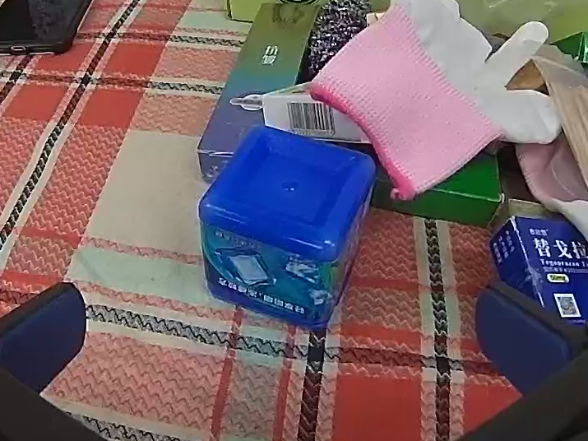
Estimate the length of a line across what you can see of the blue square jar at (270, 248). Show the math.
Actual size ≈ 7.1 cm
Opposite edges: (253, 309), (303, 137)
Size in the image = √((303 − 253)² + (309 − 137)²) = 179 px
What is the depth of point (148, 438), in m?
0.199
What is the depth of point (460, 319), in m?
0.243
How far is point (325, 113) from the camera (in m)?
0.263
